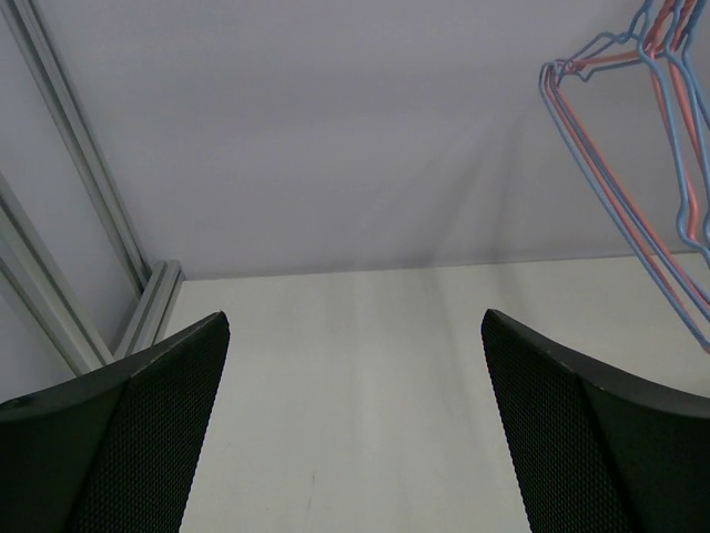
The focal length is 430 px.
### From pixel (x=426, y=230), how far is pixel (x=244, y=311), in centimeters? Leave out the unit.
33.9

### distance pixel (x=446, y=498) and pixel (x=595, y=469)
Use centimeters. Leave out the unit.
44.1

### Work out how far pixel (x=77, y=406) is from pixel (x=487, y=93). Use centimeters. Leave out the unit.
65.6

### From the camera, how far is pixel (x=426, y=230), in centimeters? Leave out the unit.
75.8

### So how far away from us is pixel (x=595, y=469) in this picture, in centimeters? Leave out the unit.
7.9

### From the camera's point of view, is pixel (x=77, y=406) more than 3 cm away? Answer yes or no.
yes

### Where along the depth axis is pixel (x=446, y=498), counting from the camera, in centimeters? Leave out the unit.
46.4

